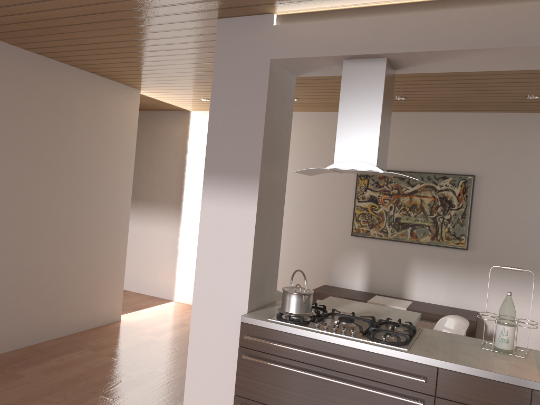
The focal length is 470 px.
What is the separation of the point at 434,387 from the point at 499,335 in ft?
1.63

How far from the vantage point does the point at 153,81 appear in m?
4.91

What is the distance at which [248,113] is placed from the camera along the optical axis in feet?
9.31

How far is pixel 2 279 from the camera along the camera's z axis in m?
4.11

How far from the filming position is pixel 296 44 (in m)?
2.71

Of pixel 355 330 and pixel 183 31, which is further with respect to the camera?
pixel 183 31

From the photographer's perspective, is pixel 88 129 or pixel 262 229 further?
pixel 88 129

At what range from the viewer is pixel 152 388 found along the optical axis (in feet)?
12.3

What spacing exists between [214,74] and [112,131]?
8.39 ft

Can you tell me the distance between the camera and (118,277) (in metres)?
5.39

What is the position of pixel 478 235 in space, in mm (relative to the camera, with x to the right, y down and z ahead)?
(2202, 349, 4951)

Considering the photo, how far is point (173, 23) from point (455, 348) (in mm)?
2622

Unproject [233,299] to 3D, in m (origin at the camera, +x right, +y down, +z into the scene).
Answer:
(-0.22, 0.59, 2.85)

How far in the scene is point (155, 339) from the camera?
4912 millimetres

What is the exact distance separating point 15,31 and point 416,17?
9.80 feet

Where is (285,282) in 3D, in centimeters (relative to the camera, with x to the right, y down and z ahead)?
(19, 102, 591)

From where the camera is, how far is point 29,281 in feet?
14.3

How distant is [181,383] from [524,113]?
422cm

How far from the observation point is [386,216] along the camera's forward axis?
17.6 feet

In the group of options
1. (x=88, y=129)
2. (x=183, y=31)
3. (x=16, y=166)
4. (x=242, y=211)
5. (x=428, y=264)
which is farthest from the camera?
(x=428, y=264)

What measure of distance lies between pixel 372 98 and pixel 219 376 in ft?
6.21

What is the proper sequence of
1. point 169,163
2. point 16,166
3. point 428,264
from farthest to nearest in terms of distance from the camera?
point 169,163
point 428,264
point 16,166

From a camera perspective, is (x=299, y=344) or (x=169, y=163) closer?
(x=299, y=344)
